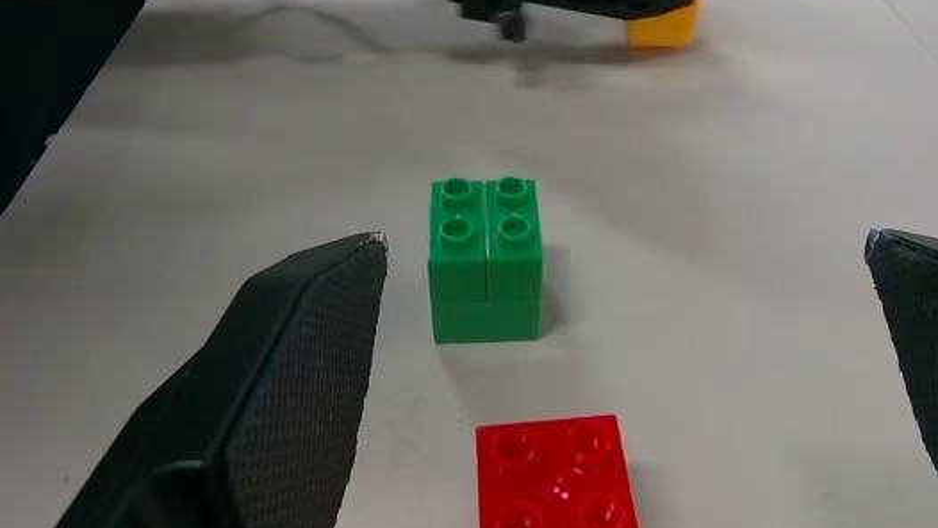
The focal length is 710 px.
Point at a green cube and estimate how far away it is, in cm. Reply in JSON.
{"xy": [477, 257], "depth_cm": 19.8}
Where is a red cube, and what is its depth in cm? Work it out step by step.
Location: (555, 505)
Edges: (478, 517), (635, 509)
Size in pixels = sqrt((635 - 478)**2 + (517 - 509)**2) = 157 px
True size ~ 3.5 cm
Depth = focal length * true size / size in pixels = 710 * 3.5 / 157 = 15.8 cm
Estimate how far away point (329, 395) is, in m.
0.079
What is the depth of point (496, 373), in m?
0.215
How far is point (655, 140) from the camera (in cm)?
29.9
